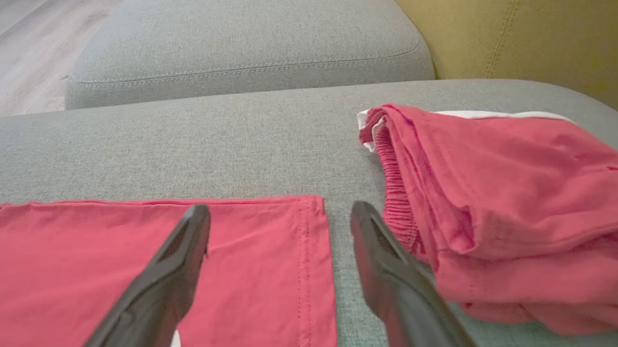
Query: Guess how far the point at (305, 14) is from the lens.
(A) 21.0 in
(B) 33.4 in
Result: A
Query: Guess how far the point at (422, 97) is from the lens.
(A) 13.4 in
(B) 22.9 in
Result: A
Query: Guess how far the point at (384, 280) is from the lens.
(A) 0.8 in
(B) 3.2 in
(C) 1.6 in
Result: B
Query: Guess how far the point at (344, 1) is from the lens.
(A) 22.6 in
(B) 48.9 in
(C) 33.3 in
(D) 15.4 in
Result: A
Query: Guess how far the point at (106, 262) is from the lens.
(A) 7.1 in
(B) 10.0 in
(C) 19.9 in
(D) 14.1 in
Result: A
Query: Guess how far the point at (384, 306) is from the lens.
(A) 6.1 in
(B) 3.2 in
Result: B
